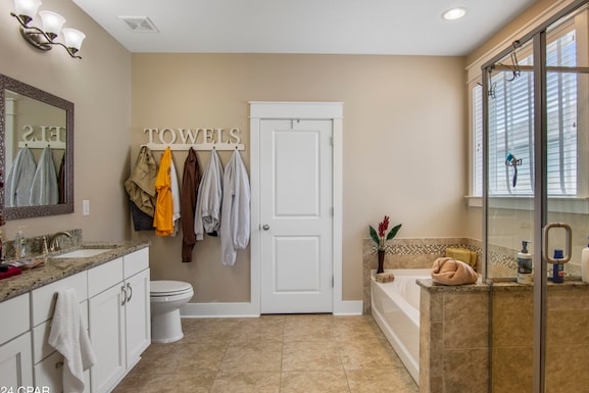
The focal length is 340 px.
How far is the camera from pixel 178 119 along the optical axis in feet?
10.8

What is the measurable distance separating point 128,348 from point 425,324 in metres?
1.80

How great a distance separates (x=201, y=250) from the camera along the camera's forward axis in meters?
3.33

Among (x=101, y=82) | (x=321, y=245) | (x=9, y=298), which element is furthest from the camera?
(x=321, y=245)

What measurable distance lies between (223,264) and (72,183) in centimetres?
144

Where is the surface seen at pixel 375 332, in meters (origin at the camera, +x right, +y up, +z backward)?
(0.70, -1.17, -2.92)

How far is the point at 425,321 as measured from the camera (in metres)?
1.81

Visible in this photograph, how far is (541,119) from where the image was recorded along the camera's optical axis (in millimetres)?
1546

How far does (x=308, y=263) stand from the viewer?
11.0 ft

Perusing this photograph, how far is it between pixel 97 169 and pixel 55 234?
0.72m

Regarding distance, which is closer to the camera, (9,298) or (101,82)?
(9,298)

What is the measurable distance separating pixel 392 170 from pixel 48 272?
2.81 metres

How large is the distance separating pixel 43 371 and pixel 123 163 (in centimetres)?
209

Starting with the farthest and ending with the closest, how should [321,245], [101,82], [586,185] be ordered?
[321,245] > [101,82] > [586,185]

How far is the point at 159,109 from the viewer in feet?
10.9

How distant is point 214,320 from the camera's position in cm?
326

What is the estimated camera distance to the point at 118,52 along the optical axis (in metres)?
3.08

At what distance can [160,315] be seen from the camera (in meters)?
2.81

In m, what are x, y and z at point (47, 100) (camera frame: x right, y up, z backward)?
(-1.55, 0.60, -2.18)

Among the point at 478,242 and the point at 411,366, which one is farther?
the point at 478,242

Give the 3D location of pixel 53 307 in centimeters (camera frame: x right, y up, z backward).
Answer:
(-104, -48, -150)

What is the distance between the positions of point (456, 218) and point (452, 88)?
1.31 meters

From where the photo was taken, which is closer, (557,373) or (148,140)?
(557,373)
